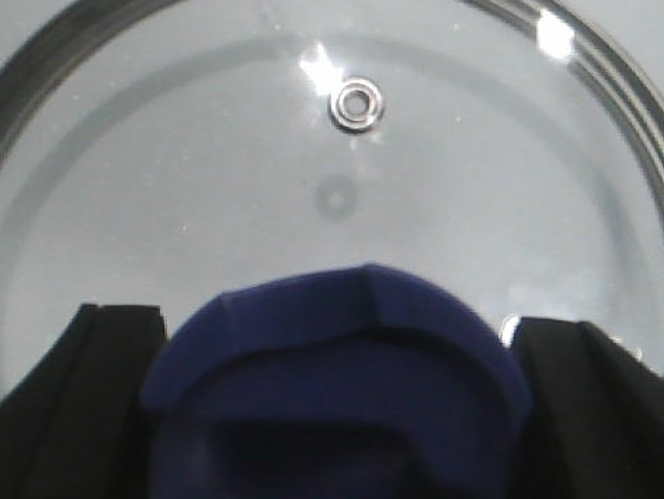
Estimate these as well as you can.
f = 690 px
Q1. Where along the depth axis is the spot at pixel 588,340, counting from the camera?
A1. It's 4.1 inches away.

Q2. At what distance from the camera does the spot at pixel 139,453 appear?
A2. It's roughly 3.7 inches from the lens.

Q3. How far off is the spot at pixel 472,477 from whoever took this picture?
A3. About 3.6 inches.

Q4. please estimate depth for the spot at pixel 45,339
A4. It's roughly 6.7 inches from the lens.

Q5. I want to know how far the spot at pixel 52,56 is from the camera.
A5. Estimated at 5.2 inches.

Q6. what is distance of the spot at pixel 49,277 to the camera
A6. It's roughly 6.6 inches from the lens.

